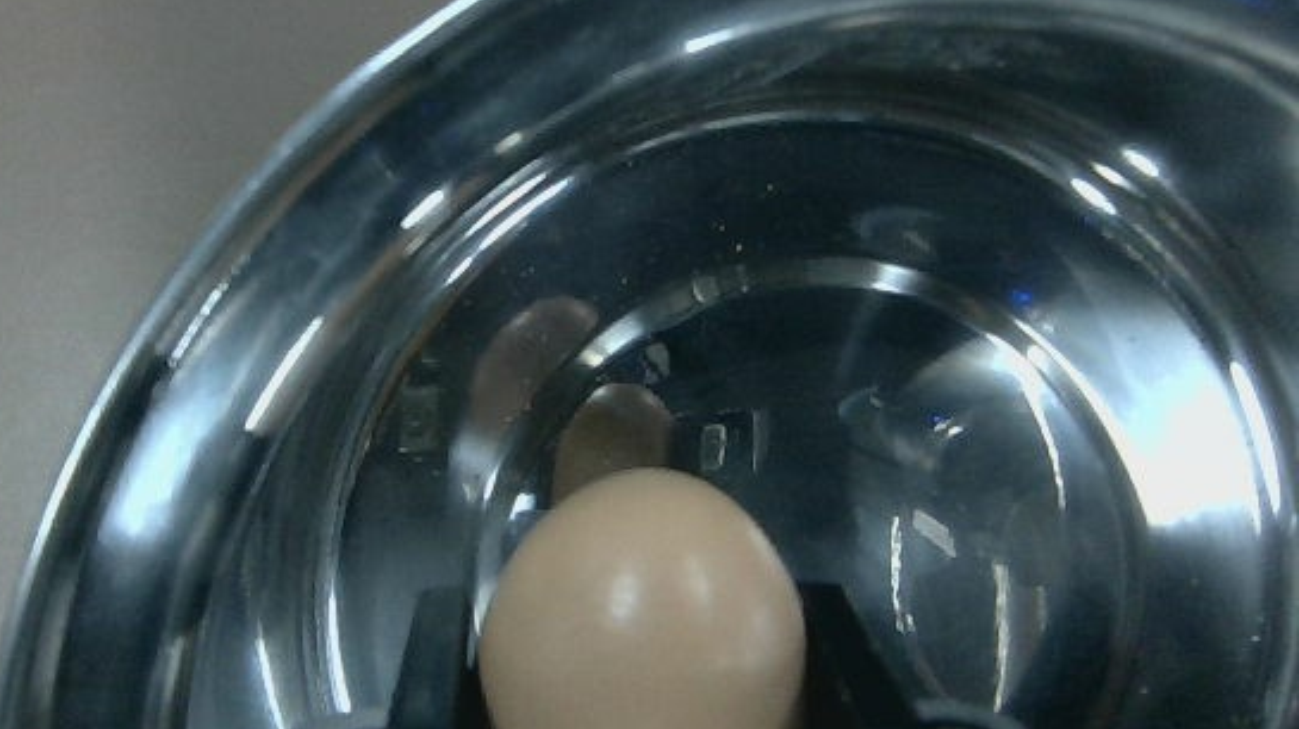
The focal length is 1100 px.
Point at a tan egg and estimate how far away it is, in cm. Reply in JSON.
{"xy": [644, 637], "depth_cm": 12.8}
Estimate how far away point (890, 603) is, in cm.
21.3
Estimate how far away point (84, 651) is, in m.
0.12
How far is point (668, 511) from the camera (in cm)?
13.8
